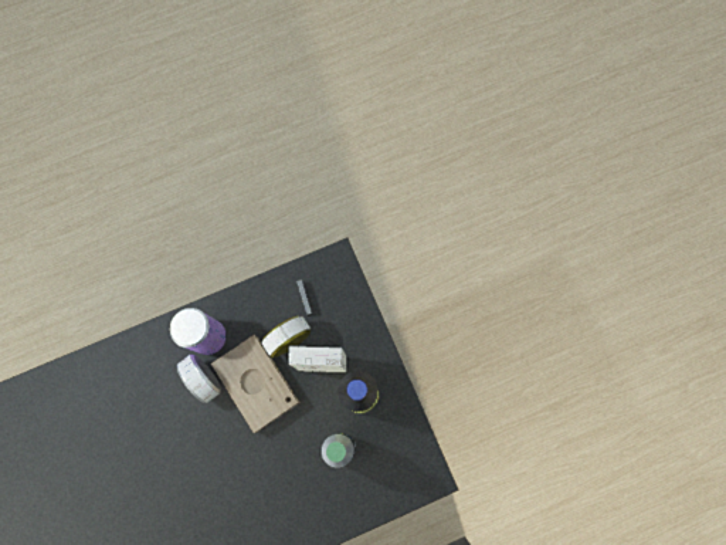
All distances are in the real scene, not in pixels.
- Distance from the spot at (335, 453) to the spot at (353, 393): 9.4 cm
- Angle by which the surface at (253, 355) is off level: 0°
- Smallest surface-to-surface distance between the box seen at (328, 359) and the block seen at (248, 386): 3.1 cm
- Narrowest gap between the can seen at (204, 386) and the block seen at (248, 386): 0.9 cm
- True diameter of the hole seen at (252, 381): 4.5 cm
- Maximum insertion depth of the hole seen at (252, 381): 1.0 cm
